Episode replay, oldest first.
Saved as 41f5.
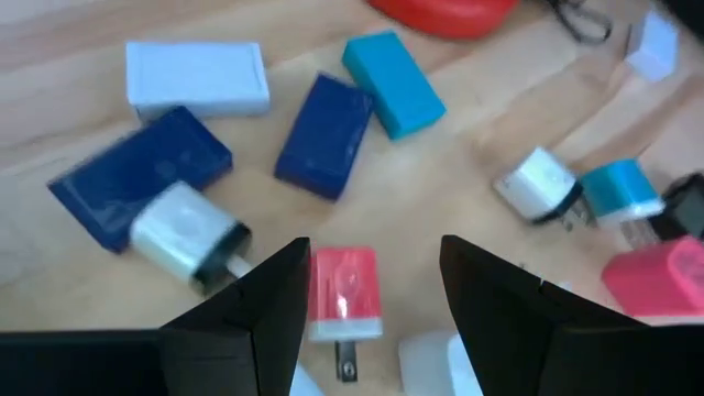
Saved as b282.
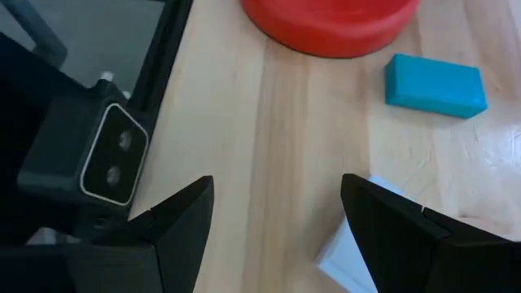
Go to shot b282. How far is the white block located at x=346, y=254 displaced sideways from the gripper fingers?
Right 3.4 cm.
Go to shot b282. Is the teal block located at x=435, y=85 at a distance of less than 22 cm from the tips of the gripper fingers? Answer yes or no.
Yes.
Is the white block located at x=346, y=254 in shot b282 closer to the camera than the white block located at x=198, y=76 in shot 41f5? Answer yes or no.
Yes.
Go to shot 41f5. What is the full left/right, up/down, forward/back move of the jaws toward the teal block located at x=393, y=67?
Right 1.3 cm, up 5.2 cm, forward 12.2 cm.
